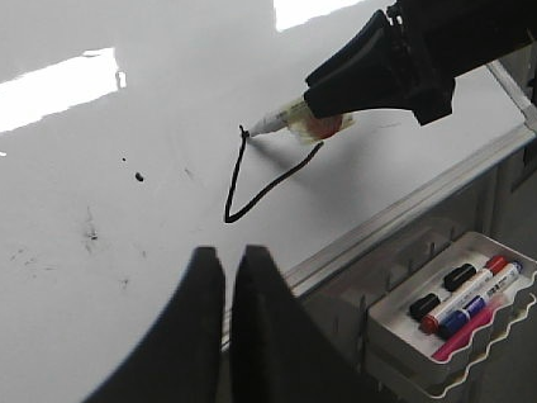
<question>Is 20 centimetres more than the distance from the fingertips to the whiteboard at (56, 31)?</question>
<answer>no</answer>
